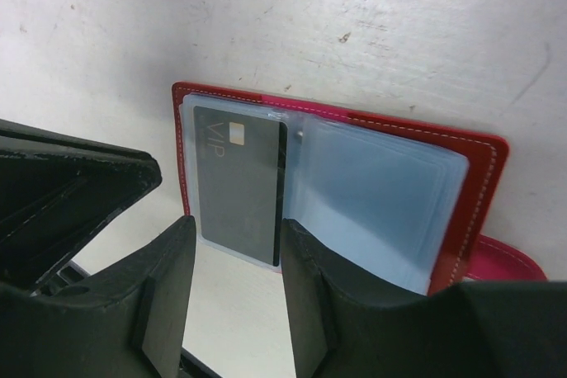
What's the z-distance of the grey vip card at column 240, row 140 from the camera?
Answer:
It's 18.1 cm away.
